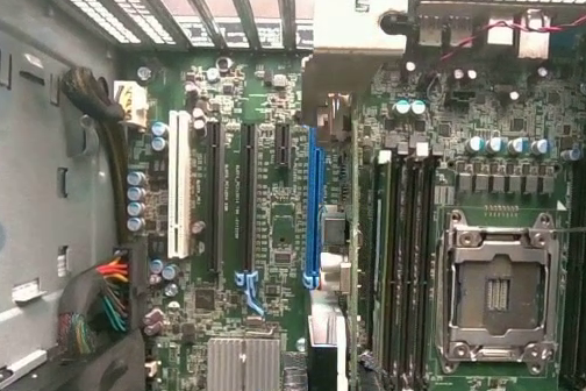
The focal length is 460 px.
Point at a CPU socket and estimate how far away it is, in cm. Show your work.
Location: (497, 301)
Opposite edges: (496, 360), (498, 227)
Size in pixels = √((498 - 496)² + (360 - 227)²) = 133 px
Real size ≈ 8.4 cm
Distance = focal length × real size / size in pixels = 460 × 8.4 / 133 = 29.1 cm
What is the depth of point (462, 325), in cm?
28.4
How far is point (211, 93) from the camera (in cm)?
27.7
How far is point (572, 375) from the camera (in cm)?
28.7
